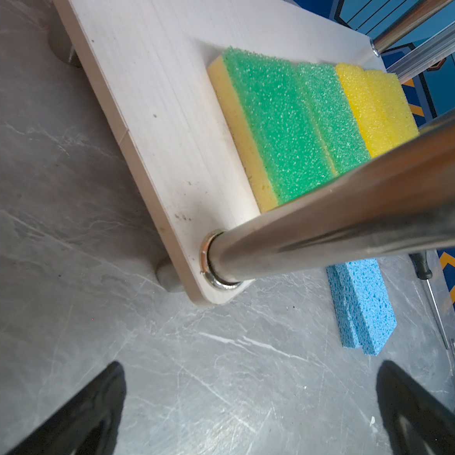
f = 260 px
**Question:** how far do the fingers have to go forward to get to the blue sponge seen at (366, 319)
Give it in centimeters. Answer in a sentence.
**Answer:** The approach depth from the fingertips to the blue sponge seen at (366, 319) is about 15.3 cm.

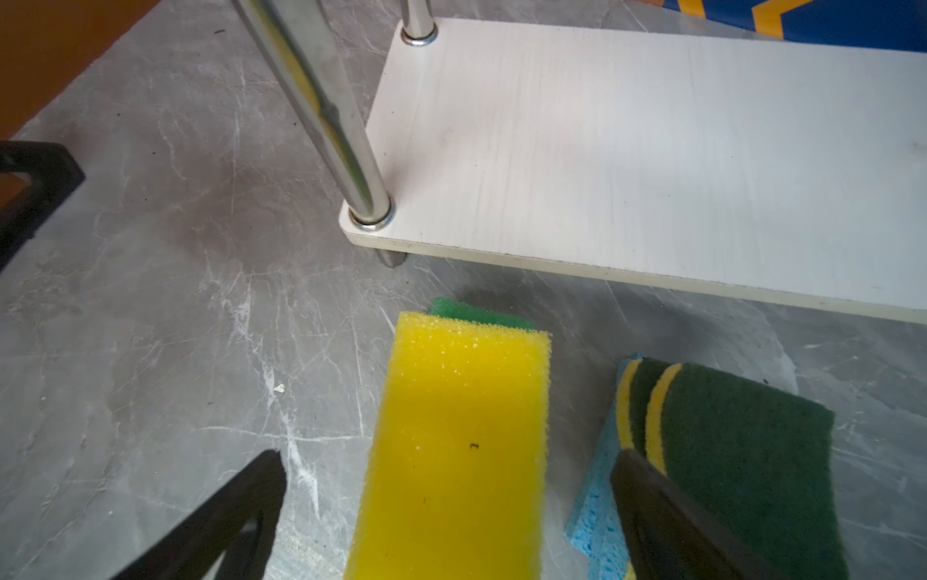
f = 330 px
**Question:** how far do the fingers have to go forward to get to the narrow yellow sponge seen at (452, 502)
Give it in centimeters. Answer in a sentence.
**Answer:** The approach depth from the fingertips to the narrow yellow sponge seen at (452, 502) is about 1.0 cm.

